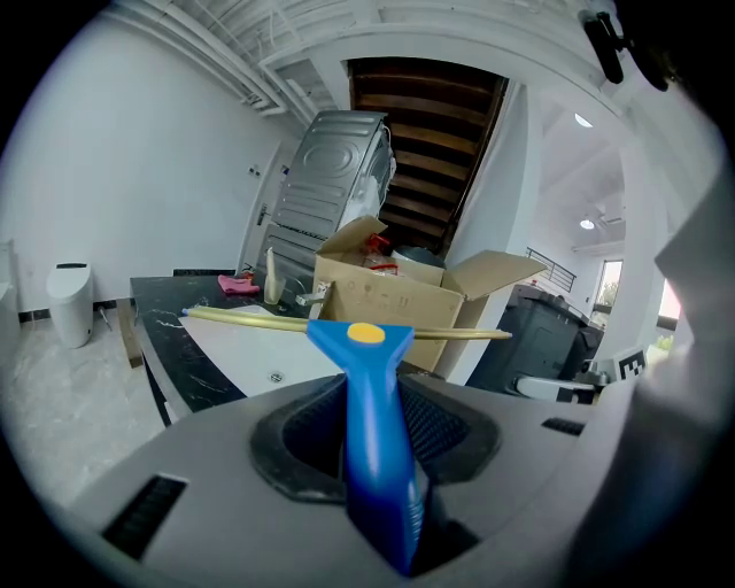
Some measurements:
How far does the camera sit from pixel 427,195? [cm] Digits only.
175.9
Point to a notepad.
Not in frame
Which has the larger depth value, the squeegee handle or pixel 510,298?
pixel 510,298
